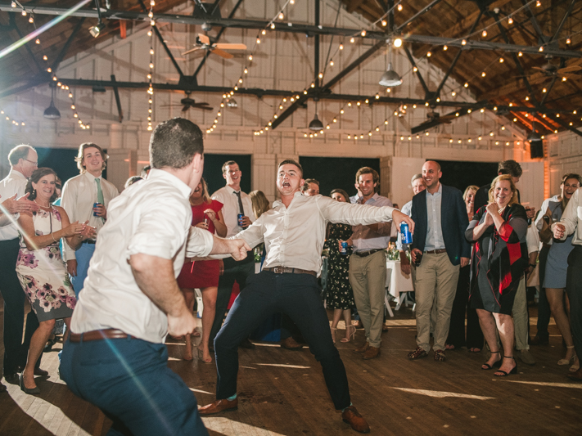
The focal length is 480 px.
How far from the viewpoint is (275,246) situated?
2769 mm

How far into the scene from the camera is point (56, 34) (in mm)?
10269

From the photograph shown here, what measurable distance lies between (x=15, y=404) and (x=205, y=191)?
2.03 meters

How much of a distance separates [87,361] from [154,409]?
0.23m

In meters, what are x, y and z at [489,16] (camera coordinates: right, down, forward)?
(4.42, -4.49, 10.56)

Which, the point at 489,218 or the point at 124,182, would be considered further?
the point at 124,182

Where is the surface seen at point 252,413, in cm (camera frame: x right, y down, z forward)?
(-23, 118, 287)

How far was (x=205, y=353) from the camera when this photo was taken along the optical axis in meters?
4.01

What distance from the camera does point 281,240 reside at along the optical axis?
9.09 ft

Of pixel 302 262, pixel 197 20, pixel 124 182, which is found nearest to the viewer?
pixel 302 262

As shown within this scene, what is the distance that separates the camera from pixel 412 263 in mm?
4306

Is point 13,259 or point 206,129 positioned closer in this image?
point 13,259

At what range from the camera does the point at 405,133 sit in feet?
45.3

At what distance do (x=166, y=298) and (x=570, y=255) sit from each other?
3323 mm

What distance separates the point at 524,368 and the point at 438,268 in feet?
3.39

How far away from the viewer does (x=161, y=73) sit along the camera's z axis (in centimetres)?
1254

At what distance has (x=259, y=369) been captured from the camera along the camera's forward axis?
3.84m

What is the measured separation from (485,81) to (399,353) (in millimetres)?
10958

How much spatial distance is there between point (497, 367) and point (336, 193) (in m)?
2.24

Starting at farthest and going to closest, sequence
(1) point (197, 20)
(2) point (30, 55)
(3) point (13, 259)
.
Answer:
(2) point (30, 55), (1) point (197, 20), (3) point (13, 259)

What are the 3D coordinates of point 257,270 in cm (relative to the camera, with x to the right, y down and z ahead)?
(-42, 66, 600)

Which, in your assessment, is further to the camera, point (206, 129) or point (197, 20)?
point (206, 129)

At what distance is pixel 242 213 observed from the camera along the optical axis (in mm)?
4663
